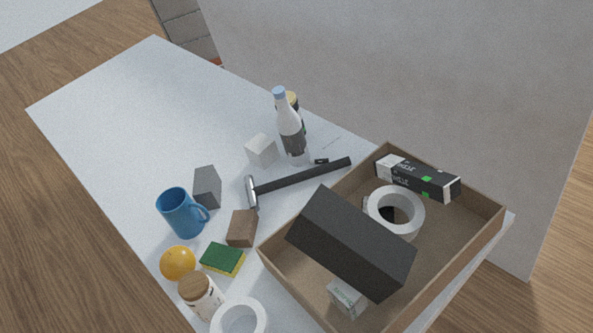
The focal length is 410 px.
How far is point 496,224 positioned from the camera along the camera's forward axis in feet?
2.604

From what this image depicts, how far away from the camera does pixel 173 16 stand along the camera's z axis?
2.173m

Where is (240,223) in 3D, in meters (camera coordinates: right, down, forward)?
(-0.129, 0.132, 0.946)

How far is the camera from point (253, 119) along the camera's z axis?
4.141ft

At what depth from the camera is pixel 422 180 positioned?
2.643 feet

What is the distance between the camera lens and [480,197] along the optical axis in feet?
2.689

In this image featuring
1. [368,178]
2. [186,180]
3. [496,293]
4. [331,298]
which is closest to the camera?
[331,298]

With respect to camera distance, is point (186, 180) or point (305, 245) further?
point (186, 180)

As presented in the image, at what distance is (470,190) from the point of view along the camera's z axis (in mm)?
832

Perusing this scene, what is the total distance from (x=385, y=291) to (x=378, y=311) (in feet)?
0.324

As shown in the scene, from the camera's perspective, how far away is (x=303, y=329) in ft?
2.566

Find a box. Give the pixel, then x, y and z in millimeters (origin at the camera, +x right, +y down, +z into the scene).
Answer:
[418, 178], at (242, 23, 812)

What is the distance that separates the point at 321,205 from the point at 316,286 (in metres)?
0.217

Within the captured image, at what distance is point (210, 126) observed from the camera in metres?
1.286

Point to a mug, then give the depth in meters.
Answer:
[183, 215], 0.938 meters

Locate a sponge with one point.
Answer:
(222, 259)

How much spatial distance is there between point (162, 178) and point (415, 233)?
71.8 centimetres

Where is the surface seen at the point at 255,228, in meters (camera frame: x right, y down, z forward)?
(-0.097, 0.145, 0.959)

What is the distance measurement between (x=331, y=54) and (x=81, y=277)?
1496 millimetres

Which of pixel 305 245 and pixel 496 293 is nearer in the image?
pixel 305 245
